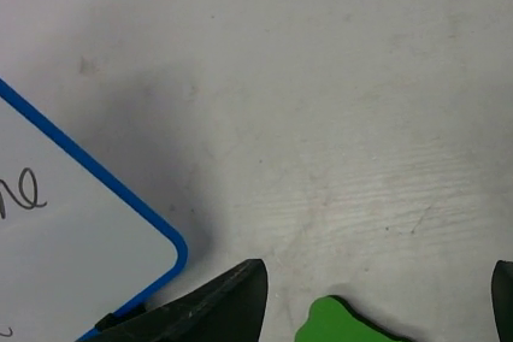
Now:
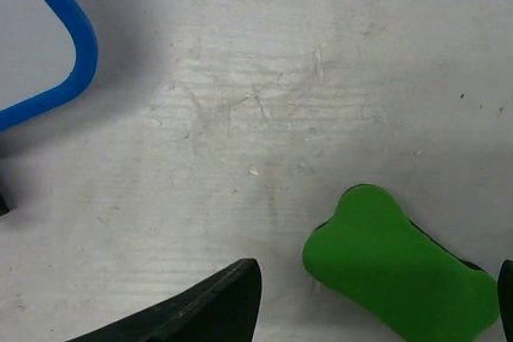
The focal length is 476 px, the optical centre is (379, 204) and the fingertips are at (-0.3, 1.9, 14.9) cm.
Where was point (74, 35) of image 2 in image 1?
[174, 242]
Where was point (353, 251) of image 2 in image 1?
[325, 336]
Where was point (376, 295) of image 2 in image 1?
out of view
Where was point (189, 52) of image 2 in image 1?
[236, 234]
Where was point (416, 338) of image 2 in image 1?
out of view
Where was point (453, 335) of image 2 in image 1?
out of view
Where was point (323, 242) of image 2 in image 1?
[305, 333]
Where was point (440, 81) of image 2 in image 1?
[372, 222]
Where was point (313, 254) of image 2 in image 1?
[300, 341]
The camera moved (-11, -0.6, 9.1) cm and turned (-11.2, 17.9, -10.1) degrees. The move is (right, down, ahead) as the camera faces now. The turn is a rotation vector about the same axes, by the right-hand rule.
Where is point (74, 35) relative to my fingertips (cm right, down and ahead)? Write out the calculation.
Same point in image 1: (174, 242)
Lens distortion: small
Without the rotation = (174, 242) rotated by (11.2, -17.9, 10.1) degrees = (-37, 86)
Disparity in x = -37 - 74 = -111 px
Pixels from centre = -37 - 379 = -416 px
Depth = (focal length * move right - pixels from centre * move ahead) / disparity = (476 * (-11) - (-416) * 9.1) / (-111) = (-5236 - (-3785.6)) / (-111) = -1450.4 / (-111) = 13.1 cm
Right of the camera = (x - centre x) * depth / focal length = (74 - 379) * 13.1 / 476 = -8.4 cm
Down from the camera = (y - centre y) * depth / focal length = (35 - 204) * 13.1 / 476 = -4.7 cm
From the fingertips = (right, down, depth) - fingertips = (-8.4, -4.7, 13.1) - (-0.3, 1.9, 14.9) = (-8.1, -6.6, -1.8) cm
Between the fingers? no
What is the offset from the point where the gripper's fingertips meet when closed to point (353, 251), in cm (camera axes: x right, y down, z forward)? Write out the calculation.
Same point in image 1: (325, 336)
Lens distortion: small
Without the rotation = (325, 336) rotated by (11.2, -17.9, 10.1) degrees = (152, 221)
Disparity in x = 152 - 353 = -201 px
Pixels from centre = 152 - 379 = -227 px
Depth = (focal length * move right - pixels from centre * move ahead) / disparity = (476 * (-11) - (-227) * 9.1) / (-201) = (-5236 - (-2065.7)) / (-201) = -3170.3 / (-201) = 15.8 cm
Right of the camera = (x - centre x) * depth / focal length = (353 - 379) * 15.8 / 476 = -0.9 cm
Down from the camera = (y - centre y) * depth / focal length = (251 - 204) * 15.8 / 476 = 1.6 cm
From the fingertips = (right, down, depth) - fingertips = (-0.9, 1.6, 15.8) - (-0.3, 1.9, 14.9) = (-0.6, -0.3, 0.9) cm
Between the fingers? maybe
